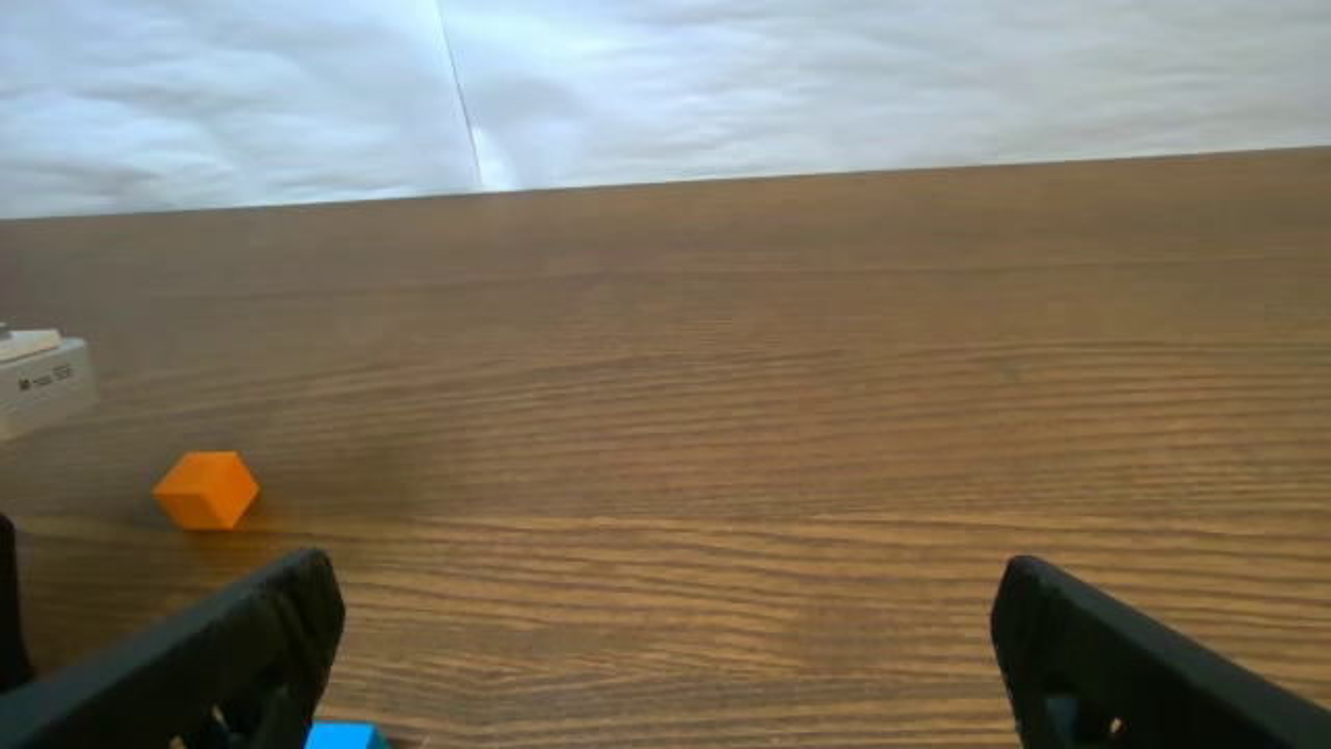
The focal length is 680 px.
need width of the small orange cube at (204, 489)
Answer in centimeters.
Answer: 4.1 cm.
